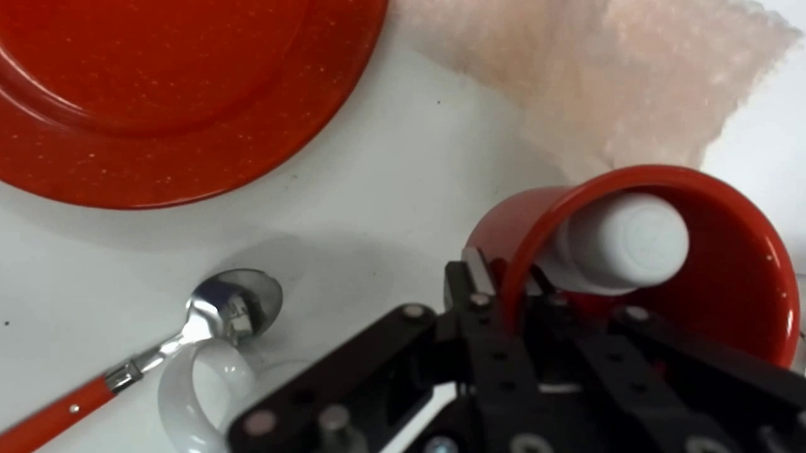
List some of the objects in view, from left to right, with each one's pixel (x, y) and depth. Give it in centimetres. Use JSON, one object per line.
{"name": "red plate", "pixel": [128, 104], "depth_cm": 25.0}
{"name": "white mug", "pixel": [185, 423], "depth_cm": 18.8}
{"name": "spoon with red handle", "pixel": [235, 306], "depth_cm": 24.6}
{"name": "white plastic bottle", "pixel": [619, 243], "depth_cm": 13.5}

